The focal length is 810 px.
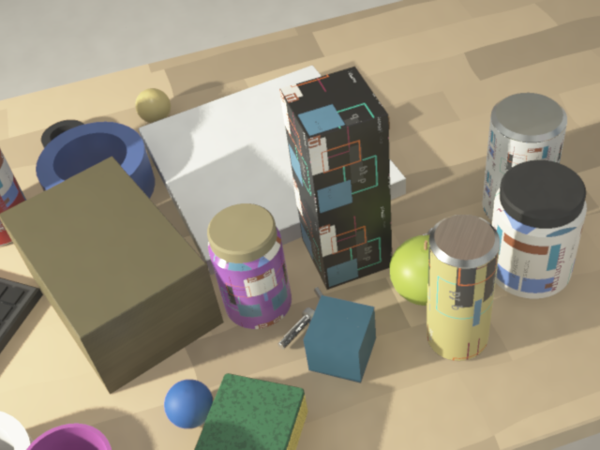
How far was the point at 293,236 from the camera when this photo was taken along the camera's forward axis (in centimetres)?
78.9

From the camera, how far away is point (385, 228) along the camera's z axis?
71.5 centimetres

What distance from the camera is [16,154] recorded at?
36.39 inches

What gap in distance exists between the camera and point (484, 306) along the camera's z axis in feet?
2.062

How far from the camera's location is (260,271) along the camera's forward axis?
66.5cm

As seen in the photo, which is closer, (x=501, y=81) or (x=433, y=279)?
(x=433, y=279)

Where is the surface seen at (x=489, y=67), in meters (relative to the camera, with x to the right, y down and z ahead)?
(0.224, -0.185, 0.944)

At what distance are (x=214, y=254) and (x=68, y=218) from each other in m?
0.148

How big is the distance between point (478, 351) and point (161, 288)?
269 mm

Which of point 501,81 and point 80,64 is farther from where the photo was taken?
point 80,64

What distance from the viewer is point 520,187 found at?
0.663 meters

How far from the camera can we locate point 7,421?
2.084ft

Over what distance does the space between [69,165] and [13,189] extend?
0.080 metres

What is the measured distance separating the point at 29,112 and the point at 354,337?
0.535m

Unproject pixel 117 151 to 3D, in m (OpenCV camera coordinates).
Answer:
(-0.196, -0.079, 0.875)

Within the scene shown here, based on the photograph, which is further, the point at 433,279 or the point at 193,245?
the point at 193,245

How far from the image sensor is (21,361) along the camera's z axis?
73.1 cm
